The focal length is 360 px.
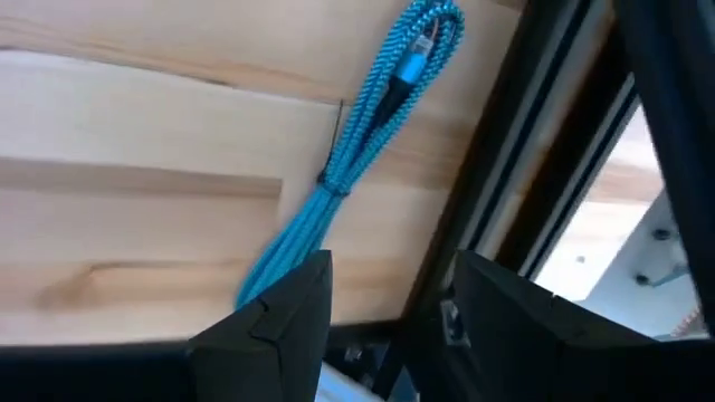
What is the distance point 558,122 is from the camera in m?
0.177

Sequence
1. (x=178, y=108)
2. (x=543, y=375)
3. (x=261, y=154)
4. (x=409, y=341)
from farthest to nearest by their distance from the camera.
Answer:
(x=409, y=341) > (x=261, y=154) > (x=178, y=108) > (x=543, y=375)

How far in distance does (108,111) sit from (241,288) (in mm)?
102

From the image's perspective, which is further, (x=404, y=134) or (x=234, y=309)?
(x=234, y=309)

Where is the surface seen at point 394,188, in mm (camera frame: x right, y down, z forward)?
(16, -7, 187)

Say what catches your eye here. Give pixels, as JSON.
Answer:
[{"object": "bundled blue braided USB cable", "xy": [369, 133]}]

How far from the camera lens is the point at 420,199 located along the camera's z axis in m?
0.196

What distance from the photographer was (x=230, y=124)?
0.471 feet

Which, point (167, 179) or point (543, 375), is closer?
point (543, 375)

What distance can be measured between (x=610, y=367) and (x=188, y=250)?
167 millimetres

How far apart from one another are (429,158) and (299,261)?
8.3 cm

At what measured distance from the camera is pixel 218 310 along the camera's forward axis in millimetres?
195

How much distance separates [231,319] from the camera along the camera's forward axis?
0.213 ft

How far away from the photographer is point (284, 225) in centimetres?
17.8

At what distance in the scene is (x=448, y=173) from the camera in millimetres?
192

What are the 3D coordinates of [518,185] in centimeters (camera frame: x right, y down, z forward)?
(8.1, -0.8, 19.0)

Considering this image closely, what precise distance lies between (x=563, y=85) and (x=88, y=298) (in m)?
0.239

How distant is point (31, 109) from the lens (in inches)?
4.74
